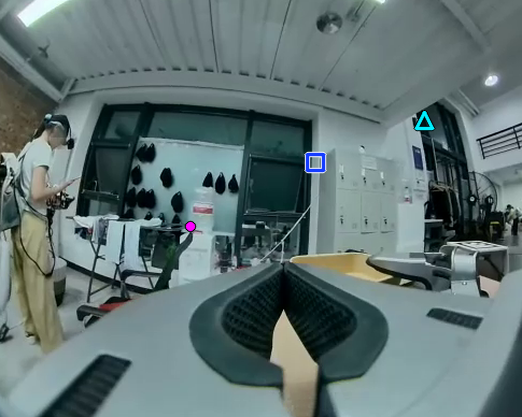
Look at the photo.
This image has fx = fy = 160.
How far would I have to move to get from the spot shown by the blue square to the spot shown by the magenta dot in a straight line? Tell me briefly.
2.11 meters
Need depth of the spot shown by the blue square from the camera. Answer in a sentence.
The depth is 2.54 meters.
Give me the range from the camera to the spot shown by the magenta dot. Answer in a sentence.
Its depth is about 1.90 meters.
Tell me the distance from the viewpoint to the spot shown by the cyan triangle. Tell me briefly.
Depth: 3.21 meters.
